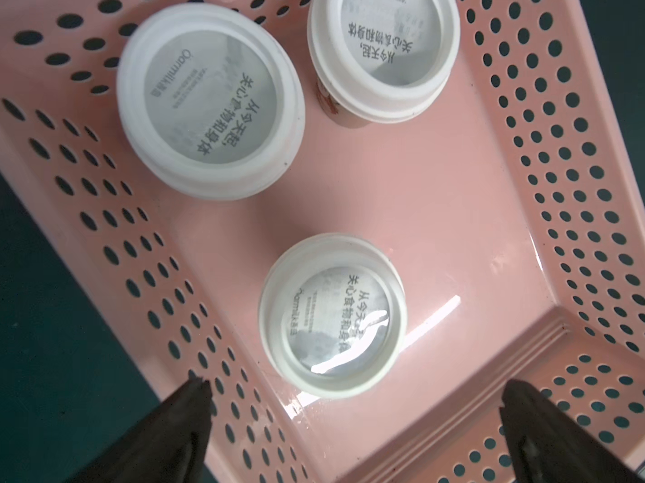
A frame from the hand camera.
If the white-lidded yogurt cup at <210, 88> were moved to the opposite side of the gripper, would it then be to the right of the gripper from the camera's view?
yes
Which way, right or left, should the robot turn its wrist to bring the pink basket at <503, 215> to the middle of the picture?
right
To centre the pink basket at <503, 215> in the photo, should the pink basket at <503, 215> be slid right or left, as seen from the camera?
left
